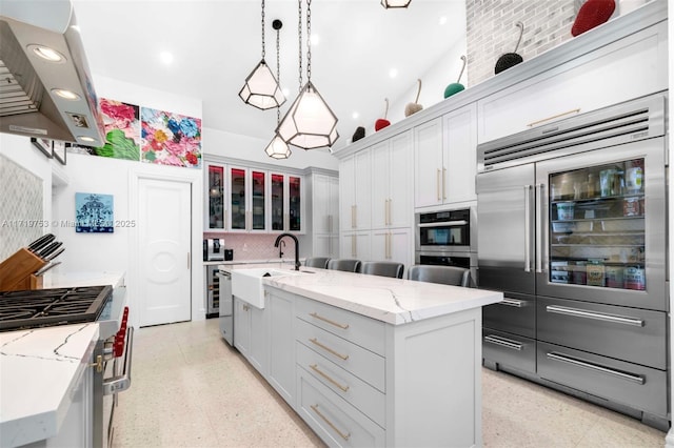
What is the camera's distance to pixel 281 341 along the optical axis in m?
2.11

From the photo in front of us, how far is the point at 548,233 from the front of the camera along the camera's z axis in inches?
94.3

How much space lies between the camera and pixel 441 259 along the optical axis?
11.2 ft

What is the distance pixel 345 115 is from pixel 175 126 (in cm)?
275

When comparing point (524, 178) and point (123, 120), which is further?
point (123, 120)

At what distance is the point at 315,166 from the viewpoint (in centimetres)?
626

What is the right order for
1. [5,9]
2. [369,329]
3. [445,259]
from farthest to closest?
[445,259]
[369,329]
[5,9]

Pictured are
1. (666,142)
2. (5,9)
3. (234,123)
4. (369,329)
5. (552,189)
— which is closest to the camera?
(5,9)

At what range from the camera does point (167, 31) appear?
140 inches

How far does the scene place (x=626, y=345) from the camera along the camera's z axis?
198 centimetres

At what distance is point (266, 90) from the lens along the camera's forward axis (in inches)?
109

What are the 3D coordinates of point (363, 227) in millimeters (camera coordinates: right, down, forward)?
(385, 53, 4465)

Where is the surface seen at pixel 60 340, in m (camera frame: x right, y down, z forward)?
(-0.73, 0.31, 0.82)

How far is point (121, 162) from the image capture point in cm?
401

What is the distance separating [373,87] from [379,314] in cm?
456

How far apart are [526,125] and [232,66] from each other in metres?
3.60

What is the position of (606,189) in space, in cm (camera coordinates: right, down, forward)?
(184, -23, 213)

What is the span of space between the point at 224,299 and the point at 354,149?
109 inches

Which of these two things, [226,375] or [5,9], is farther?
[226,375]

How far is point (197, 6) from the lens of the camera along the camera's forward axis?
3369mm

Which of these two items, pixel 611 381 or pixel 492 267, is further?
pixel 492 267

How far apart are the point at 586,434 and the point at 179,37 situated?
5108 mm

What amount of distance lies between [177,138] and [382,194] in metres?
2.98
